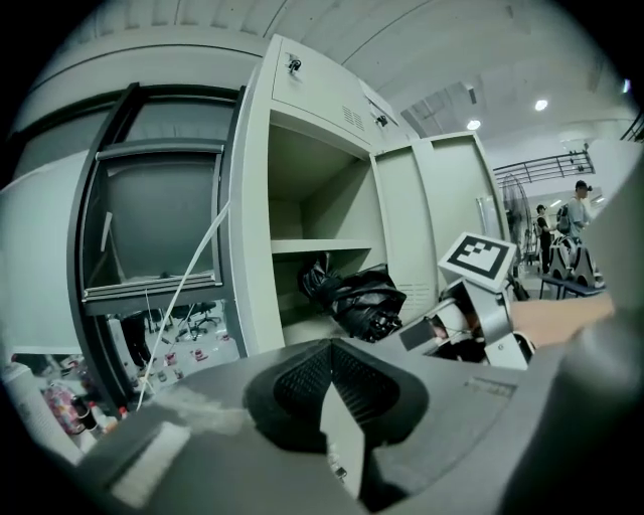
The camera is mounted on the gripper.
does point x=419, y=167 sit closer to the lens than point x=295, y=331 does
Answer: Yes
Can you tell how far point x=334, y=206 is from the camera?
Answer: 45.8 cm
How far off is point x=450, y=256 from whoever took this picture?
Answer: 13.0 cm
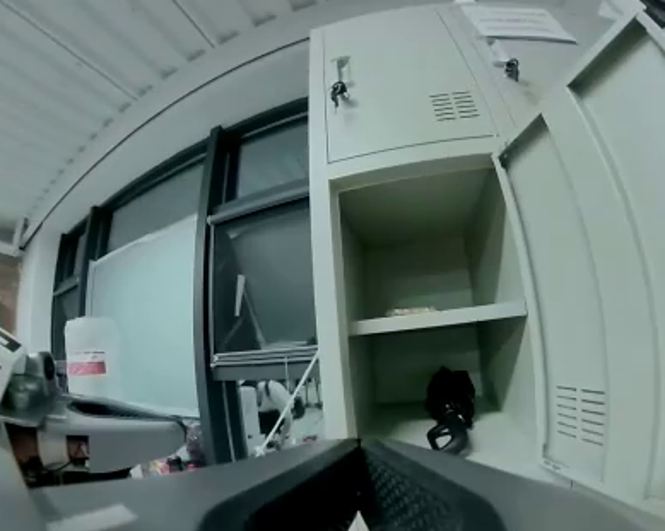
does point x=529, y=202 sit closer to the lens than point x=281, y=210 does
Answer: Yes
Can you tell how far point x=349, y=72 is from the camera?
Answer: 43.4 cm
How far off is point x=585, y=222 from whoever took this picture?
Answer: 17.9 cm
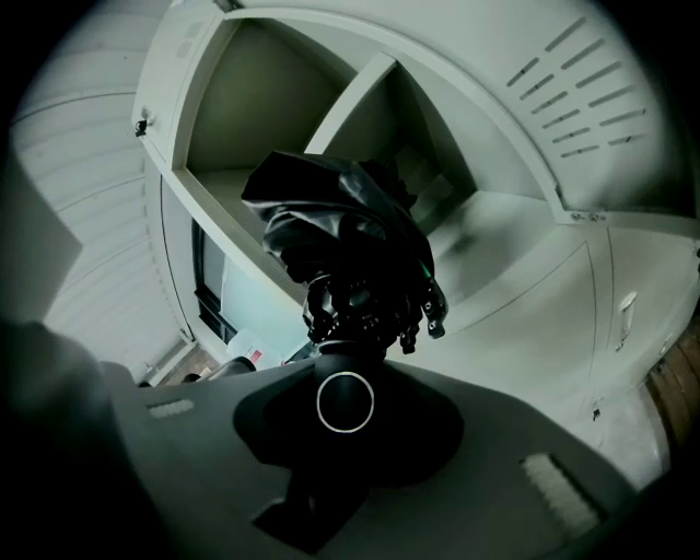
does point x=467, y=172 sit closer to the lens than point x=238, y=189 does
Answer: Yes
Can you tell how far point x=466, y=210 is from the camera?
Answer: 24.1 cm
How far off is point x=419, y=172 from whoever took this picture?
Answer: 38.9 cm
